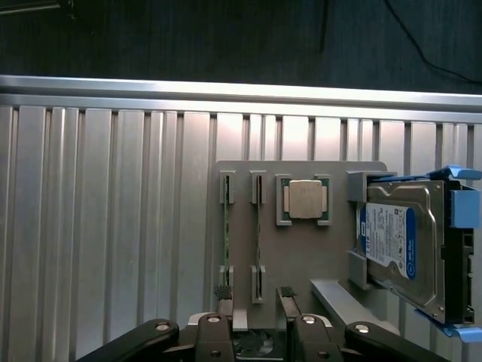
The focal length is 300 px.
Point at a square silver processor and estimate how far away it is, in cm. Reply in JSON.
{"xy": [305, 196], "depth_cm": 33.7}
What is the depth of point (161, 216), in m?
0.355
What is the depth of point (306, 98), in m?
0.362
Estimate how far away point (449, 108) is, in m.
0.367
